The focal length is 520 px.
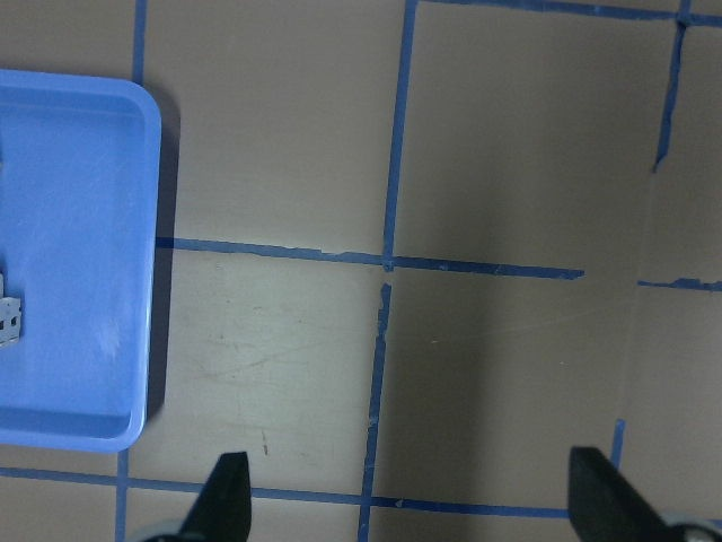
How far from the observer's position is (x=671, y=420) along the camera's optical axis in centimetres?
51.0

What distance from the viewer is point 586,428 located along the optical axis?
0.510 meters

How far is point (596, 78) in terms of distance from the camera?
47.4 cm

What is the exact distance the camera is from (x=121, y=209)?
48.1 cm

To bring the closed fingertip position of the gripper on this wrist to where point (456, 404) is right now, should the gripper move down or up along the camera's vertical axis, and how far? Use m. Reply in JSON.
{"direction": "down", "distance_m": 0.072}

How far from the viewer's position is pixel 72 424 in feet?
1.626

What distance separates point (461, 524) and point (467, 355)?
173mm

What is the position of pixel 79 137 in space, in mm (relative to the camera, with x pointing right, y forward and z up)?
(-261, 474, 121)

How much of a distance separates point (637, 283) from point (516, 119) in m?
0.194

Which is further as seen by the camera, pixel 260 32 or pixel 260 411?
pixel 260 411

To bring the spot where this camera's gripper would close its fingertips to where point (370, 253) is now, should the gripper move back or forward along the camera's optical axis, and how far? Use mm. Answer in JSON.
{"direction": "forward", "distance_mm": 329}

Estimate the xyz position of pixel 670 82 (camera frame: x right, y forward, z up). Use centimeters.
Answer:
(27.8, 47.5, 17.1)

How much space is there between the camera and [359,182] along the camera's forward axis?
1.582 ft

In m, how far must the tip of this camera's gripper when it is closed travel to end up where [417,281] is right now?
0.337

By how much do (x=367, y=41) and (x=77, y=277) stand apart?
0.345 meters

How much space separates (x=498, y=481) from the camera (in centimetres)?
51.5

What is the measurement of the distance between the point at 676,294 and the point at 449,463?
27.2cm

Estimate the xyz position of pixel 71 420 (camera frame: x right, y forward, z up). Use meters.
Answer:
(-0.282, 0.498, -0.144)

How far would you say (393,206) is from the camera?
485mm

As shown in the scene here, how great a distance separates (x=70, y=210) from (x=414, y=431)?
0.385 meters

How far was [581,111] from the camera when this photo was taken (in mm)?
477

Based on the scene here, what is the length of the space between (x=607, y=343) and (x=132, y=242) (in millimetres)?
459

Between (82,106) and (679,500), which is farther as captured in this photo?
(679,500)

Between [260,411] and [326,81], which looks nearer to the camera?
[326,81]

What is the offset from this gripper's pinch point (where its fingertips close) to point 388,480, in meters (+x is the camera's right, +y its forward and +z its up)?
(0.010, 0.354, -0.149)
